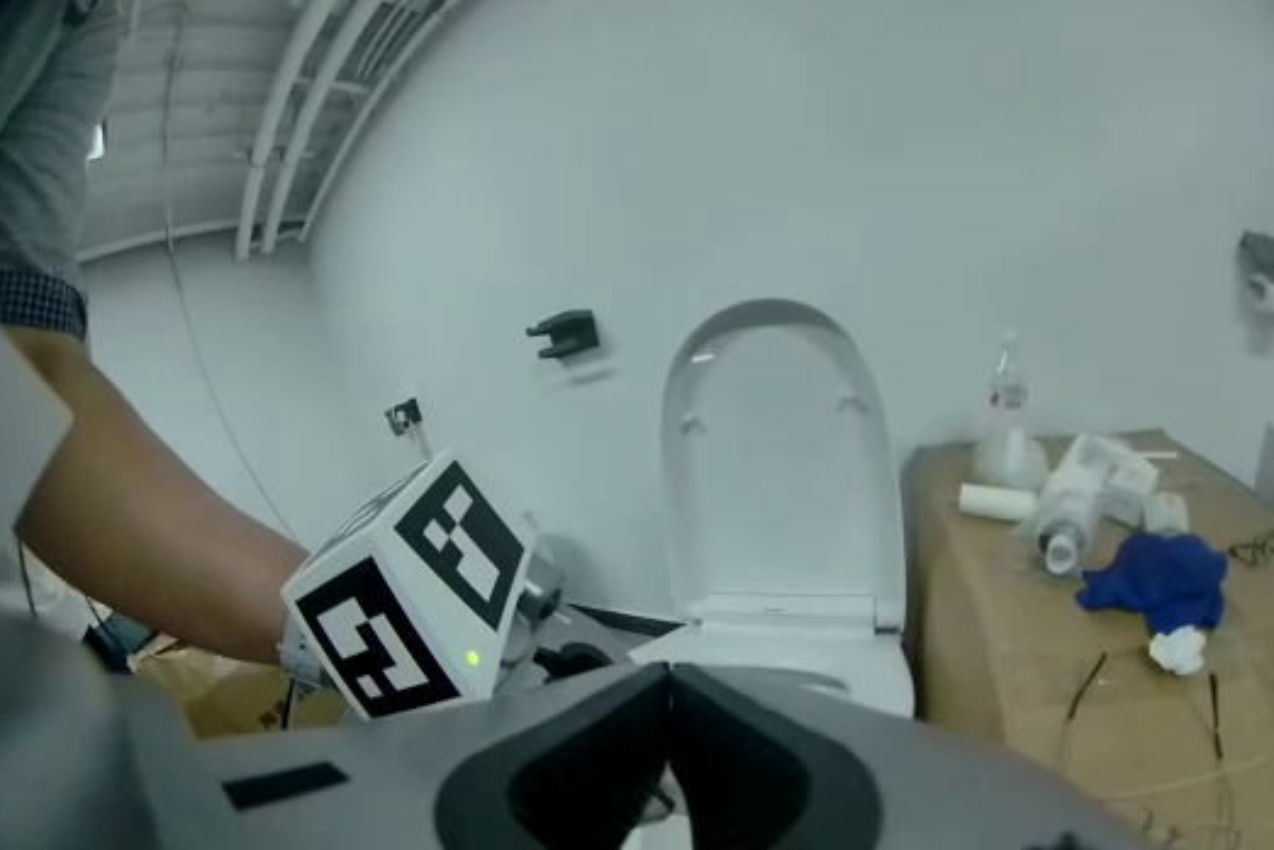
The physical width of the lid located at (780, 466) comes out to 36.1 cm.
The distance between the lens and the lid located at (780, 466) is 56.8 cm.
